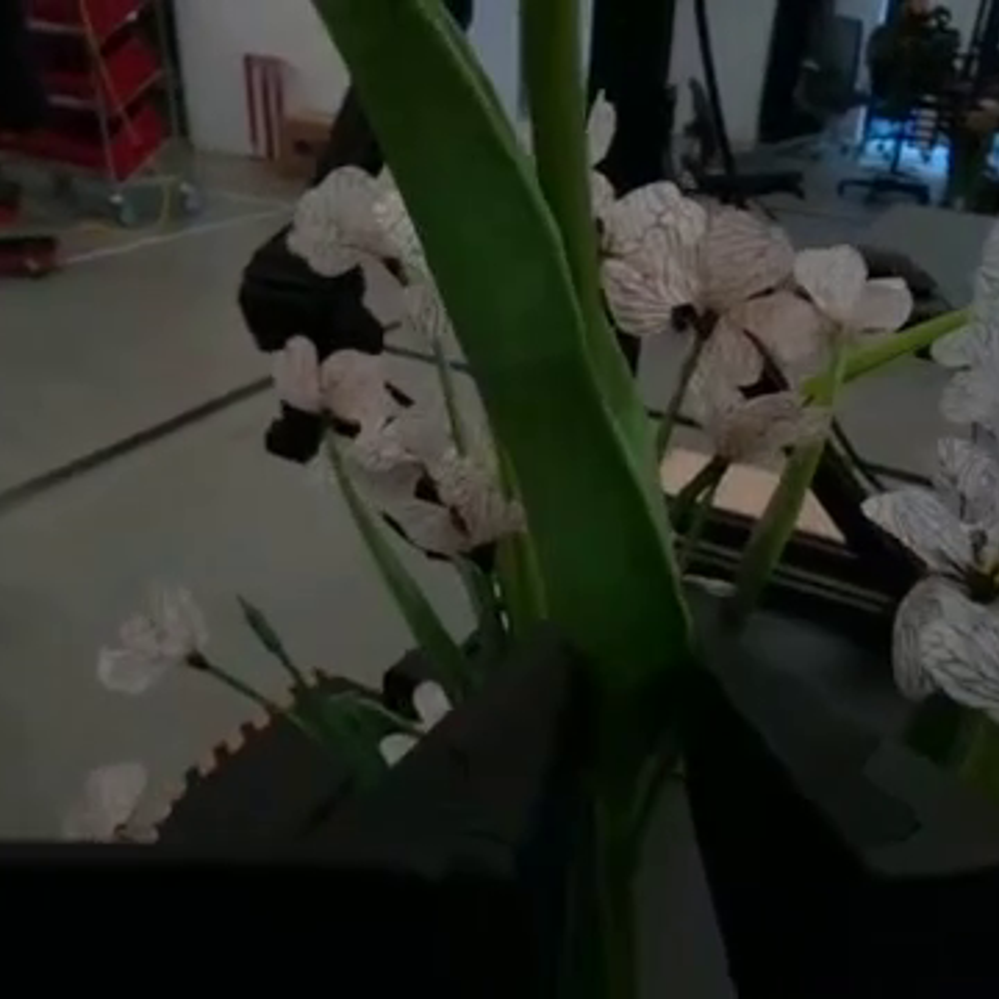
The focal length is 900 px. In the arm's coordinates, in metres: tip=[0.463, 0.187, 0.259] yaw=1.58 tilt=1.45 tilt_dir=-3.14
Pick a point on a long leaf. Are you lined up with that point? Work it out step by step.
Long leaf: pixel (467, 181)
Where the gripper would land if lowered straight down: (634, 656)
Offset right in the picture ≈ -0.020 m
Offset up in the picture ≈ -0.003 m
Picture right, in the arm's axes = (cos(yaw), sin(yaw)) = (cos(1.58), sin(1.58)) = (-0.009, 1.000)
Picture up, in the arm's axes = (-sin(yaw), cos(yaw)) = (-1.000, -0.009)
Move = offset right × picture right + offset up × picture up = -0.020 × (-0.009, 1.000) + (-0.003) × (-1.000, -0.009) = (0.003, -0.020) m
New position = tip + move = (0.463, 0.187) + (0.003, -0.020) = (0.466, 0.167) m
Distance to move = √(0.003² + (-0.020)²) = 0.02022 m
Lined up (within 0.02 m)? 0.02022 ≥ 0.02, so no
